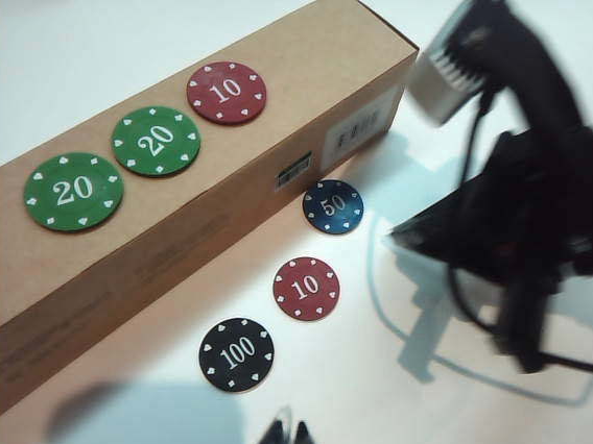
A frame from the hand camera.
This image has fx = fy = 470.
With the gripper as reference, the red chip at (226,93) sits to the left.
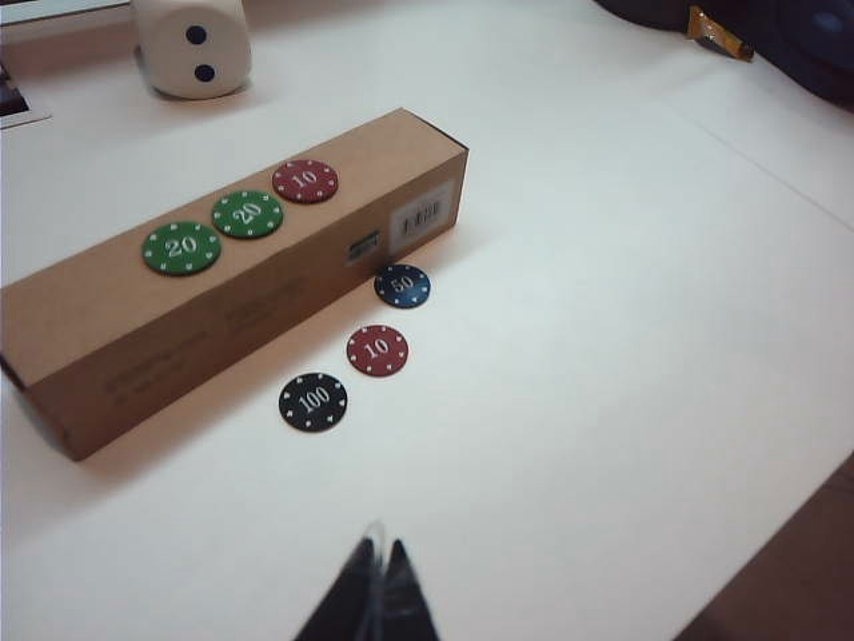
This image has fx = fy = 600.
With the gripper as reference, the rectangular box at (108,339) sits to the left.
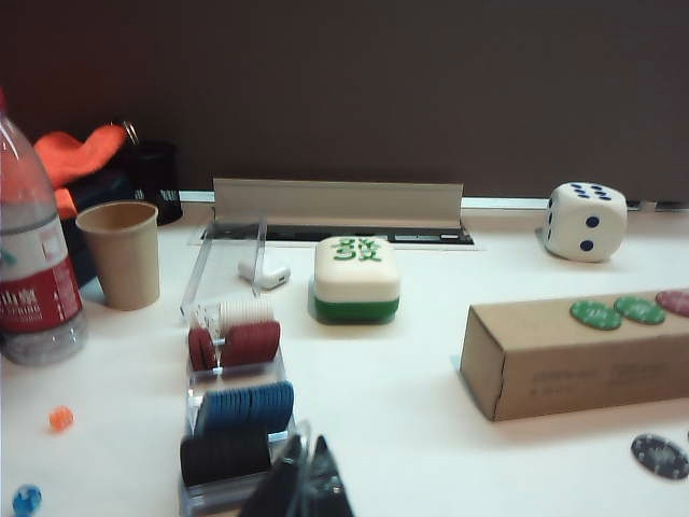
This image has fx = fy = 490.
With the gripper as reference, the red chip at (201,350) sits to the left.
